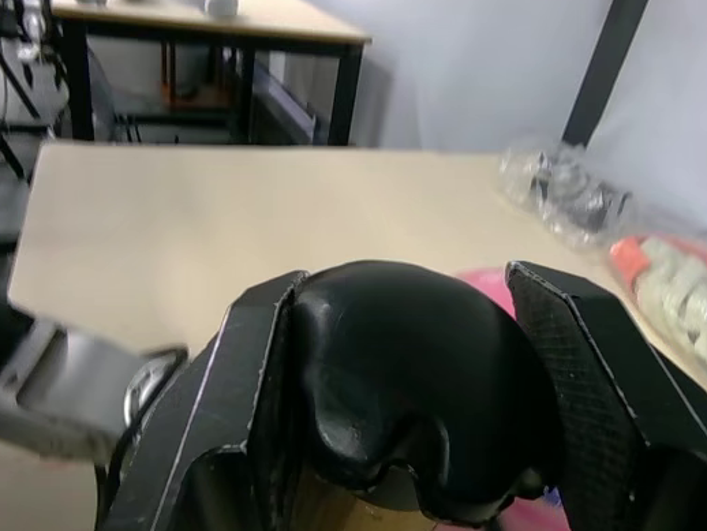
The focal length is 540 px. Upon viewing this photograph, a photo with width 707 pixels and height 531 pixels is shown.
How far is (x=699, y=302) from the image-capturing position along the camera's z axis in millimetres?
524

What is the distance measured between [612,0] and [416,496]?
1097 mm

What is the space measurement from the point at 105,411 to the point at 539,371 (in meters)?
0.25

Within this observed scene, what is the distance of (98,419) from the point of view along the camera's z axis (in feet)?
0.88

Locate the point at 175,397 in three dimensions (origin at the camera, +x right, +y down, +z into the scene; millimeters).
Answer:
(-21, 15, 62)

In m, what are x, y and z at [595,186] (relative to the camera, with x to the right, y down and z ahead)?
(0.328, -0.107, 0.717)

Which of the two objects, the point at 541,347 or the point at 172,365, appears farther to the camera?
the point at 172,365

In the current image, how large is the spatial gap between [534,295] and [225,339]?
0.05 m

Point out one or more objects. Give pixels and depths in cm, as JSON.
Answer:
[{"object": "black T-handle", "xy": [403, 385], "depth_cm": 6.8}]

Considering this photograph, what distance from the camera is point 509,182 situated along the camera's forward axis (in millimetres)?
806

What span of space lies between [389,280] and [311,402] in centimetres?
2.4

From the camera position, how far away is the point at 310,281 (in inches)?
3.39

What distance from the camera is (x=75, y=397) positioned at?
0.879ft

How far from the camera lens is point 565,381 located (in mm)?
72

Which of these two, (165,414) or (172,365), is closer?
(165,414)

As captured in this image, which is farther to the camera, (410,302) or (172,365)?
(172,365)

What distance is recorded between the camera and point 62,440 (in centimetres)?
26.4

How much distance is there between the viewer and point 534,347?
8.2 centimetres
